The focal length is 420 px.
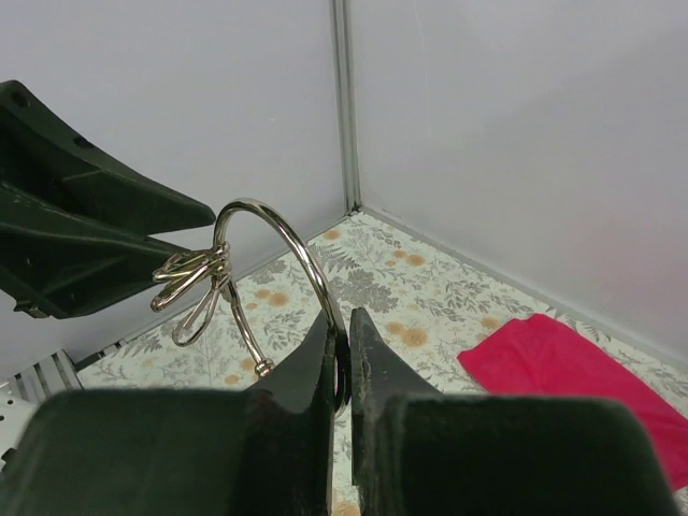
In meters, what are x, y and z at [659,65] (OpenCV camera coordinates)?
(0.393, -0.249, 0.525)

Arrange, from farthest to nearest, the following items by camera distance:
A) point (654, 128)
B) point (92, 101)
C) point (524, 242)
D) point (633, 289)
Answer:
1. point (524, 242)
2. point (633, 289)
3. point (92, 101)
4. point (654, 128)

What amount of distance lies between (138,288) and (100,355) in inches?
26.33

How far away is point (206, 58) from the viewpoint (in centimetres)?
72.7

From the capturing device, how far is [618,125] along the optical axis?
1.932 feet

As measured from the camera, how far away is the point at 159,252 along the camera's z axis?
8.57 inches

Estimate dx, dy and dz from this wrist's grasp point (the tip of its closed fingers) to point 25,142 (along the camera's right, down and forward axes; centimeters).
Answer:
(-16.6, -8.1, 6.5)

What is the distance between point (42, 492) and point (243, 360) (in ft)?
2.396

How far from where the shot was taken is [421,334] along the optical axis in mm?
747

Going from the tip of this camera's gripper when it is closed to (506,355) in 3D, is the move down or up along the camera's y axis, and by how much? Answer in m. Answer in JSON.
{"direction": "down", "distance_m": 0.129}

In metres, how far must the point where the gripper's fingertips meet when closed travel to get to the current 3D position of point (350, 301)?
0.680

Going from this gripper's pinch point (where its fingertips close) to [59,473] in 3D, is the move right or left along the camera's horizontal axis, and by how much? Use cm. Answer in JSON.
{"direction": "left", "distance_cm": 2.0}

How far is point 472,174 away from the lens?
0.814 m

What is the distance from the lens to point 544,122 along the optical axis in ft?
2.178

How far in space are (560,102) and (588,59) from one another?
0.223 ft

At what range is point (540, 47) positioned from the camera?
617mm

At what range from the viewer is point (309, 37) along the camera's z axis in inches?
33.12

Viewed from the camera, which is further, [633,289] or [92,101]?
[633,289]

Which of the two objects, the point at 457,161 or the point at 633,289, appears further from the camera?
the point at 457,161

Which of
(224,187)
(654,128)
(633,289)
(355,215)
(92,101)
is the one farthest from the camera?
(355,215)

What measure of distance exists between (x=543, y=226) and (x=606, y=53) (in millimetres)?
290

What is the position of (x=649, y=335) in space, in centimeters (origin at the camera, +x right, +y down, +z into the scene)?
(50.8, 12.3, 70.0)

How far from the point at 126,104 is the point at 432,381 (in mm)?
664

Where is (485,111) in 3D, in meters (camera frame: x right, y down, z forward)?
(0.240, -0.264, 0.730)

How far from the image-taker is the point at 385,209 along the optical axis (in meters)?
1.062

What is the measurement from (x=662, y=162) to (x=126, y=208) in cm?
65.9

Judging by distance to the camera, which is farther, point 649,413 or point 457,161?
point 457,161
